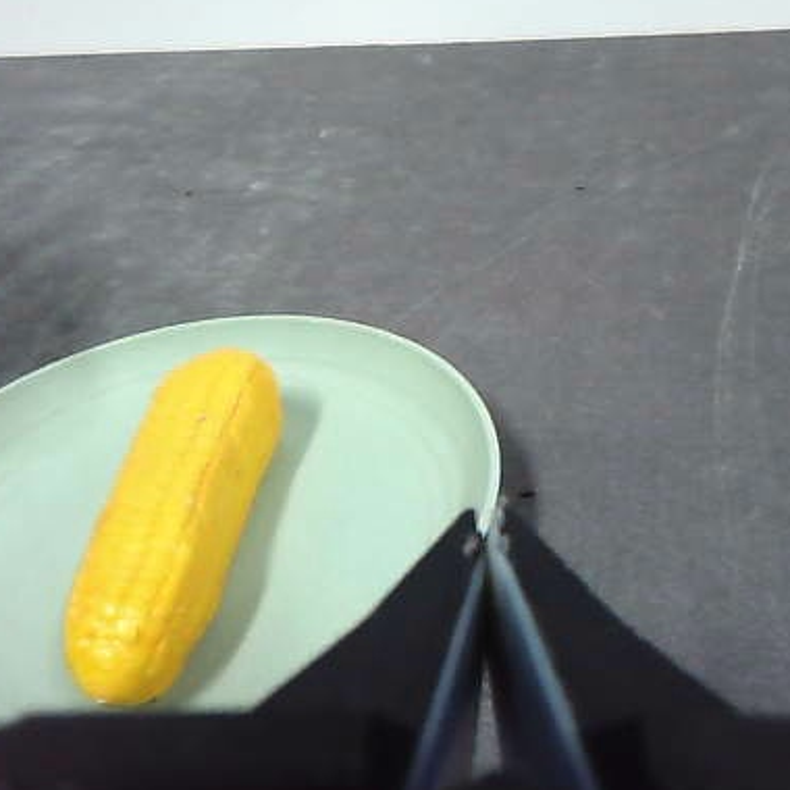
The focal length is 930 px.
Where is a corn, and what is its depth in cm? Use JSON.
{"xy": [146, 593], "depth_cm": 24.1}
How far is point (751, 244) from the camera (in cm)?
44.5
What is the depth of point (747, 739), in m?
0.06
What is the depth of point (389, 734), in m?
0.07
